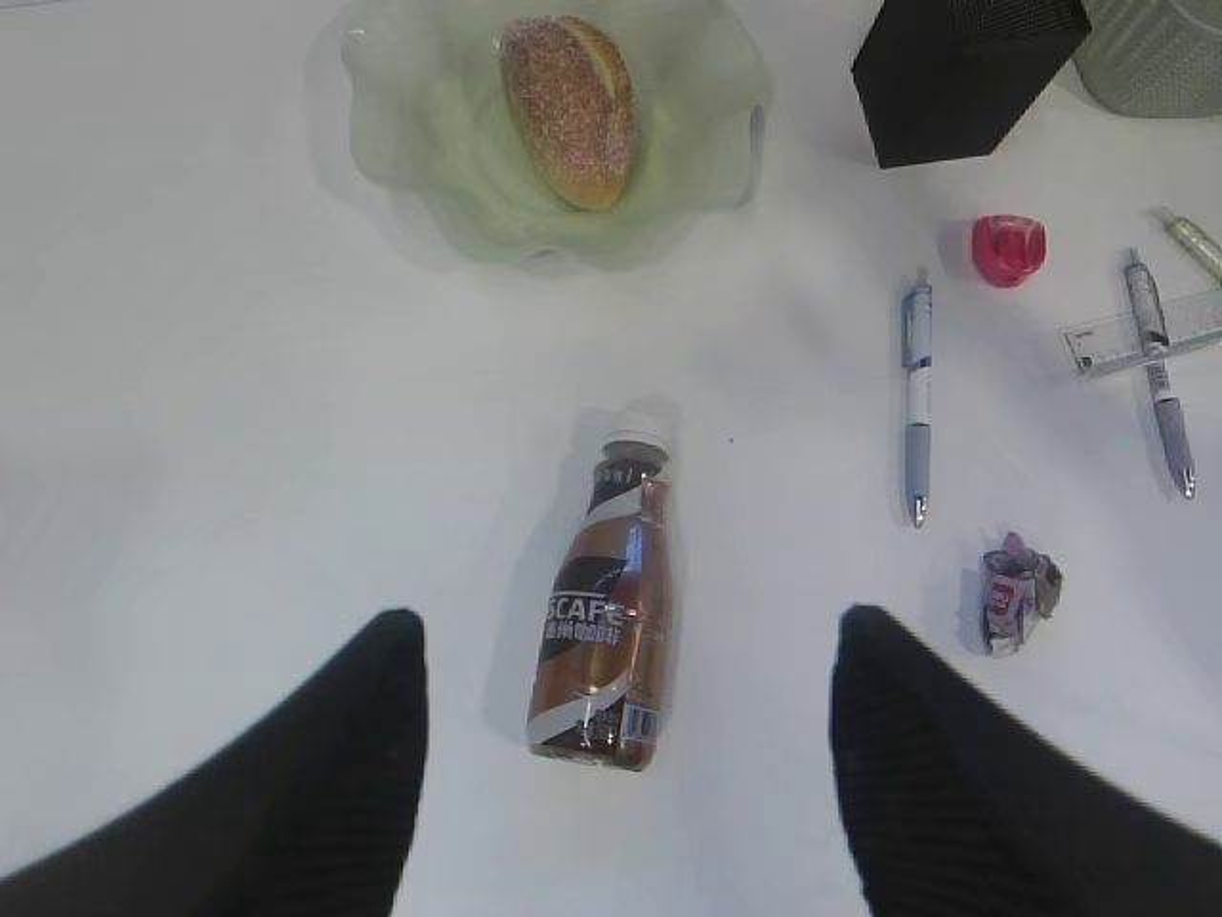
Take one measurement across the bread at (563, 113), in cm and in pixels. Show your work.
True size ≈ 6.4 cm
Endpoints: (516, 124), (633, 98)
Apparent size = √((633 - 516)² + (124 - 98)²) = 120 px
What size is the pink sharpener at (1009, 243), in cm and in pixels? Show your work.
True size ≈ 4.0 cm
Endpoints: (1009, 216), (1009, 287)
Apparent size = 287 - 216 = 71 px
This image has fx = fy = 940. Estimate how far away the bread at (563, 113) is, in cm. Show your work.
Distance = focal length · true size / apparent size = 940 · 6.4 / 120 = 50.1 cm
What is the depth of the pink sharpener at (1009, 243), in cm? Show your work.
Distance = focal length · true size / apparent size = 940 · 4.0 / 71 = 53.0 cm
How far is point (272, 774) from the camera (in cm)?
8.1
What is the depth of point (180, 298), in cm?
49.4
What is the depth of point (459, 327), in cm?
50.3
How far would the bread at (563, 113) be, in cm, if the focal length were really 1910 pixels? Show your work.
Distance = focal length · true size / apparent size = 1910 · 6.4 / 120 = 101.9 cm
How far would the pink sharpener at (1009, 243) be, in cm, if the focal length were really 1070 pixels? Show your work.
Distance = focal length · true size / apparent size = 1070 · 4.0 / 71 = 60.3 cm
